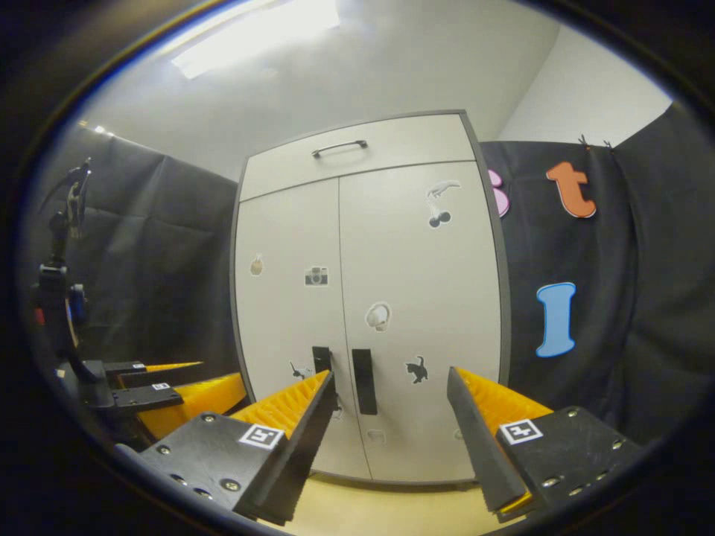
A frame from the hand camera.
depth of pixel (352,396)
Answer in centimeters. No need to be exact. Answer in JSON. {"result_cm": 37}
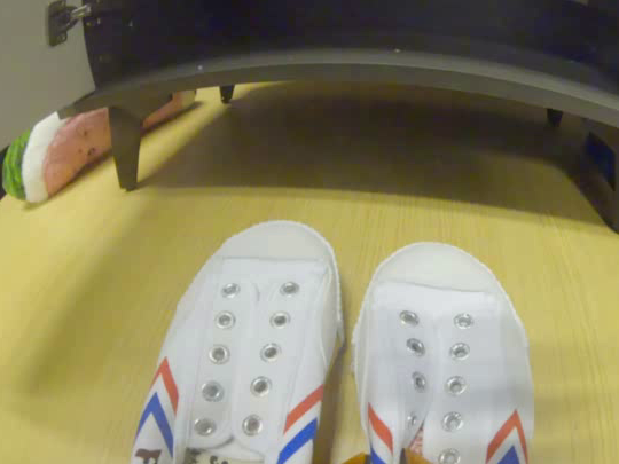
depth of pixel (85,264)
Answer in centimeters. No need to be exact. Answer in JSON. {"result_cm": 27}
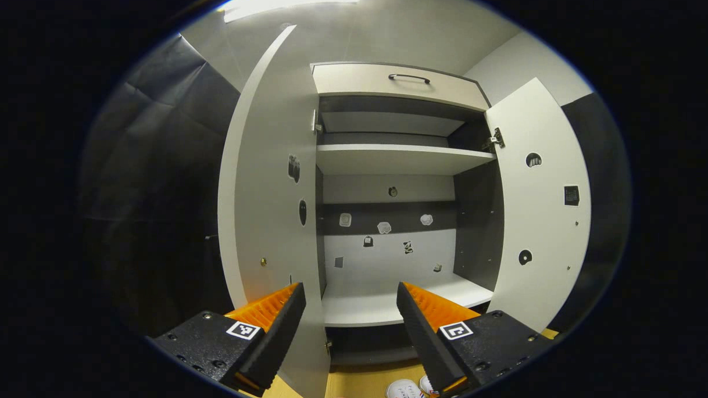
depth of pixel (357,233)
Answer in centimeters. No need to be exact. Answer in JSON. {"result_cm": 60}
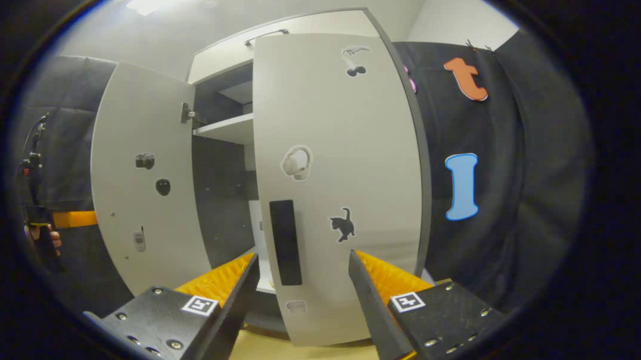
depth of pixel (335,222)
Answer in centimeters. No need to be exact. Answer in JSON. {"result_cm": 27}
